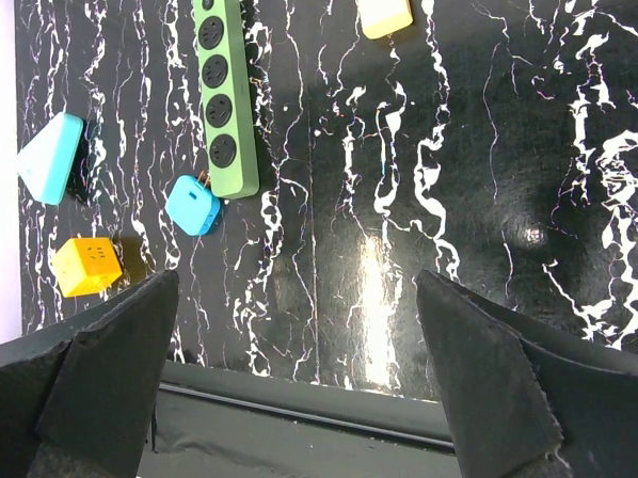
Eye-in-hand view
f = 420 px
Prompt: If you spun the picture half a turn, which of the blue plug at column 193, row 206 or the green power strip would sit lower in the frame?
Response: the green power strip

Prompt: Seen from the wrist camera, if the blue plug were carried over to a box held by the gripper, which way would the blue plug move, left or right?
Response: right

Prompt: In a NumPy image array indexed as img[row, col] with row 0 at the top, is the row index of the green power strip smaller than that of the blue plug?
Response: yes

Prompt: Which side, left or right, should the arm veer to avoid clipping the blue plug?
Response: right

